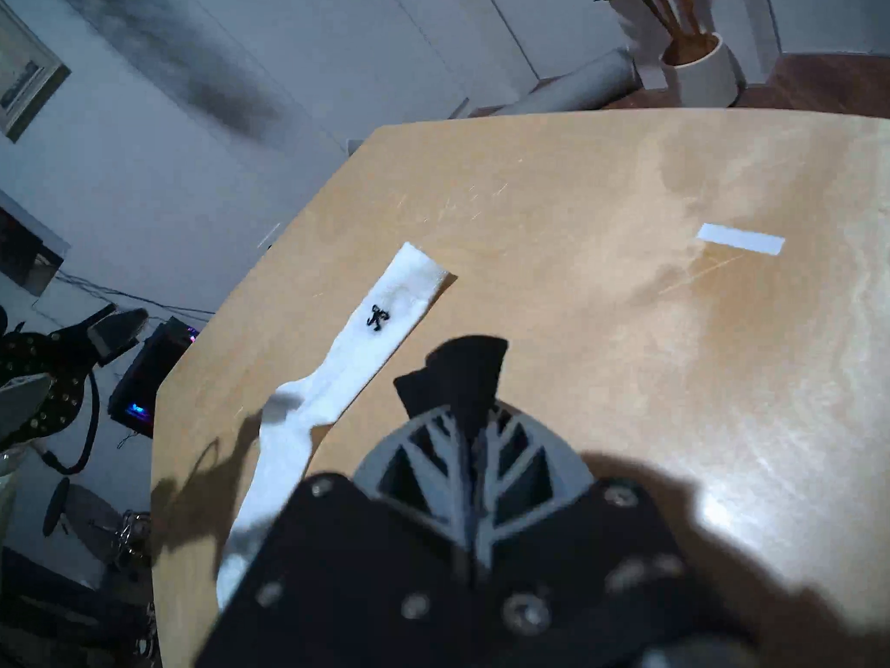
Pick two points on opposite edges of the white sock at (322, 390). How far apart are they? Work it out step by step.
True size: about 26.1 cm
Endpoints: (232, 524), (418, 250)
Size in pixels = sqrt((418 - 232)^2 + (524 - 250)^2) = 331 px
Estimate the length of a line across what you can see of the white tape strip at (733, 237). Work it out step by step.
True size: about 4.1 cm
Endpoints: (699, 231), (782, 247)
Size in pixels = sqrt((782 - 699)^2 + (247 - 231)^2) = 85 px
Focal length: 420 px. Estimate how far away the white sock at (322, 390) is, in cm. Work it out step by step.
Distance from the camera = focal length * true size / size in pixels = 420 * 26.1 / 331 = 33.1 cm
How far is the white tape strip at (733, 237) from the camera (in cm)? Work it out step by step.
Distance from the camera = focal length * true size / size in pixels = 420 * 4.1 / 85 = 20.3 cm
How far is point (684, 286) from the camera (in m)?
0.207
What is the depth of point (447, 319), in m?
0.303
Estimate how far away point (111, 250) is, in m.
1.682
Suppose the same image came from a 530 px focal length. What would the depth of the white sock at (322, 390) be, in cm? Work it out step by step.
Distance from the camera = focal length * true size / size in pixels = 530 * 26.1 / 331 = 41.8 cm
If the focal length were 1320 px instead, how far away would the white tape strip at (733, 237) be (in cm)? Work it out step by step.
Distance from the camera = focal length * true size / size in pixels = 1320 * 4.1 / 85 = 63.7 cm
